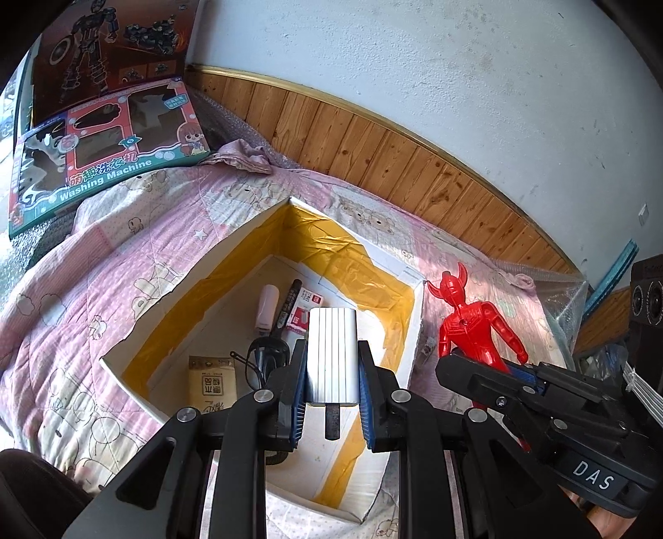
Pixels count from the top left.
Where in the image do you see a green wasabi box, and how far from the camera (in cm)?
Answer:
I can't find the green wasabi box in this picture.
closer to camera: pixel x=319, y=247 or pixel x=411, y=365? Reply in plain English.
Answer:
I'd say pixel x=411, y=365.
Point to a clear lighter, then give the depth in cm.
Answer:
I don't see the clear lighter anywhere in the frame.
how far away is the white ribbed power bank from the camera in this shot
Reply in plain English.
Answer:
The white ribbed power bank sits about 10 cm away.
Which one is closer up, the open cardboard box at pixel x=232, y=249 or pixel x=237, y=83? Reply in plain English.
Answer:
That would be the open cardboard box at pixel x=232, y=249.
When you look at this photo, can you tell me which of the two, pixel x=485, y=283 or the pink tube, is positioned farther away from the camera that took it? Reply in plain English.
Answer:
Pixel x=485, y=283, I'd say.
